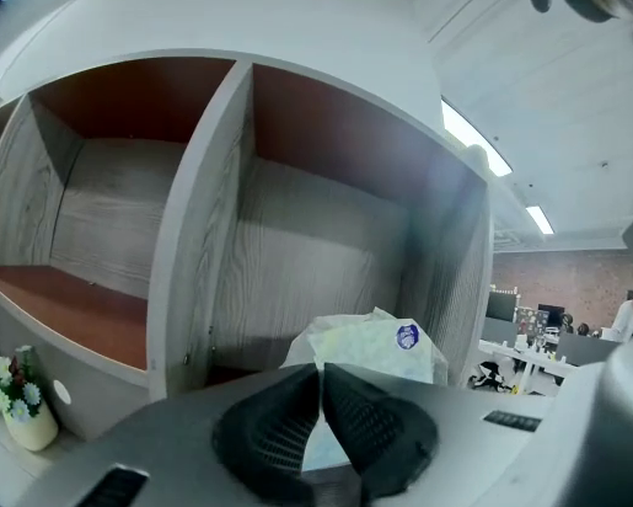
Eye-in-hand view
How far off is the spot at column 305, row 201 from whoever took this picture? About 23.8 centimeters from the camera.
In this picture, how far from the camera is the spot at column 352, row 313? About 24.6 centimeters from the camera.
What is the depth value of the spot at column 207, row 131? Somewhere near 8.8 centimeters.
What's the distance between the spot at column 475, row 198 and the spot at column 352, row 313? roughly 21.1 centimeters
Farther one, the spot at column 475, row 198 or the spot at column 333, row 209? That's the spot at column 333, row 209.
